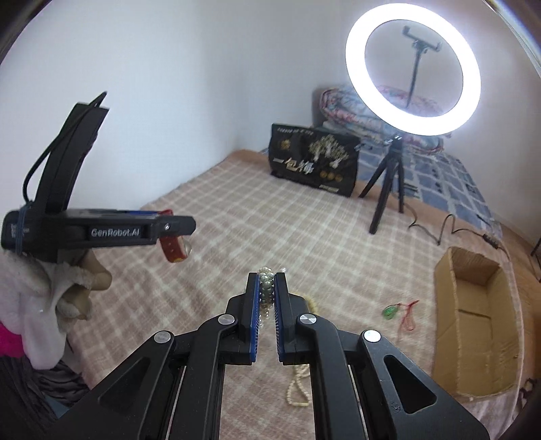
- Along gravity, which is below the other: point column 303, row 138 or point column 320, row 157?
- point column 320, row 157
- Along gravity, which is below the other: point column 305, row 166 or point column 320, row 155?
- point column 305, row 166
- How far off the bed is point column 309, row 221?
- around 0.000 m
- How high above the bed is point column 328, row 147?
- around 0.106 m
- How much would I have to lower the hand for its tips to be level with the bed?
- around 0.149 m
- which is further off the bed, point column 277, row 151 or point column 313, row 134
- point column 313, row 134
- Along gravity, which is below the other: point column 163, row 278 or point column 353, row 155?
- point column 163, row 278
